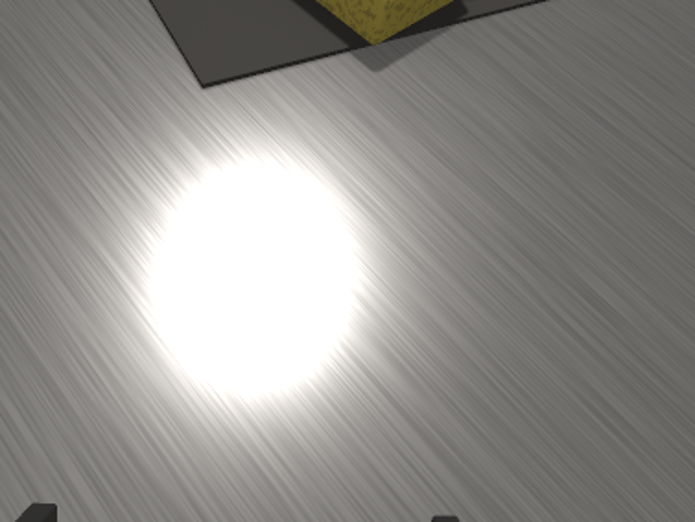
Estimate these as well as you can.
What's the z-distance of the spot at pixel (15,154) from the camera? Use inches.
7.8
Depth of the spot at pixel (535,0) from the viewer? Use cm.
30.7
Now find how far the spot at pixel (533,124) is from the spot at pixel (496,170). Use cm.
3.6
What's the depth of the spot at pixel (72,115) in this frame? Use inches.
8.4
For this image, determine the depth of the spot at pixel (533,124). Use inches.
10.3
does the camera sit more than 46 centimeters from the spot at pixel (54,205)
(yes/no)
No.
